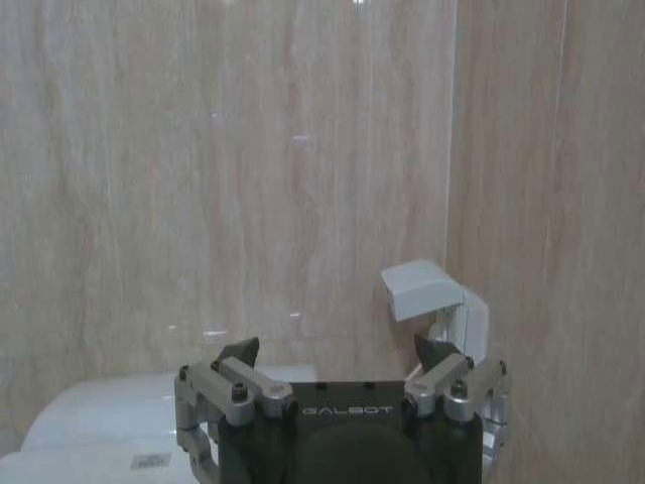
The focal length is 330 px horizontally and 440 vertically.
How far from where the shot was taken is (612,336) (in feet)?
1.020

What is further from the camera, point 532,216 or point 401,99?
point 401,99

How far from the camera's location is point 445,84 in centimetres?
59.7

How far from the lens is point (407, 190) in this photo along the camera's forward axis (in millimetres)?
616

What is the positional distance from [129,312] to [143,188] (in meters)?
0.173

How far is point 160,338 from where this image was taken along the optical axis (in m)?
0.608

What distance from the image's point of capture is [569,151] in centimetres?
35.5

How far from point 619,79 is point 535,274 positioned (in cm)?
17.6

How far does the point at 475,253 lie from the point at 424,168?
0.499ft

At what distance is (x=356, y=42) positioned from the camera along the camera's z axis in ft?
1.879

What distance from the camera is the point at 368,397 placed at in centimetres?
14.3

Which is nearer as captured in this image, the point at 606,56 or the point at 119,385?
the point at 606,56

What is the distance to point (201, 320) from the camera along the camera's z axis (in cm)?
61.2

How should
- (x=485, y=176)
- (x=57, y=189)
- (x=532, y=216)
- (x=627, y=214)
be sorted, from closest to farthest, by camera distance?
(x=627, y=214) < (x=532, y=216) < (x=485, y=176) < (x=57, y=189)

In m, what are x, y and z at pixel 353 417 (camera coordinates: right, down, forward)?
(0.011, 0.052, 0.133)

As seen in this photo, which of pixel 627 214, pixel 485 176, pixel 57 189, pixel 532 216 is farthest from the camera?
pixel 57 189

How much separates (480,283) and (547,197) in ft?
0.536

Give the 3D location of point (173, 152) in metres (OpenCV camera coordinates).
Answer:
(-0.262, -0.122, 0.567)

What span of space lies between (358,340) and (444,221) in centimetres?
24.0

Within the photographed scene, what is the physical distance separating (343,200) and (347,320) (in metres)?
0.174

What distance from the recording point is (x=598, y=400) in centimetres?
32.6

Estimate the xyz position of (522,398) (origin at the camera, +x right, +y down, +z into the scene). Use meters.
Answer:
(0.262, 0.151, 0.432)

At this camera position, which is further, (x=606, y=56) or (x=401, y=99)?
(x=401, y=99)
